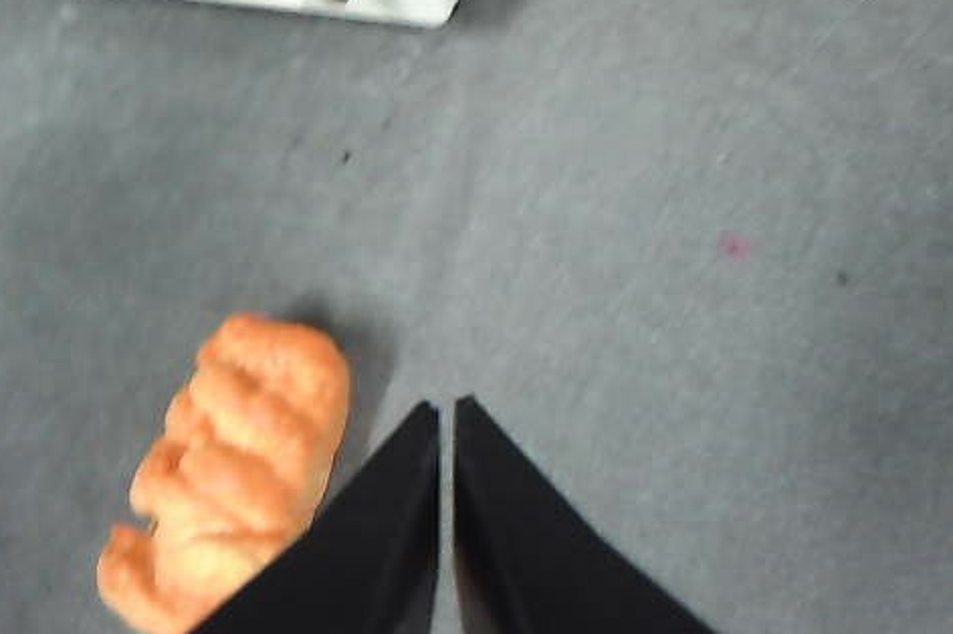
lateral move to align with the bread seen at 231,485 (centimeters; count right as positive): -7
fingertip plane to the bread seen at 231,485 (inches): 5
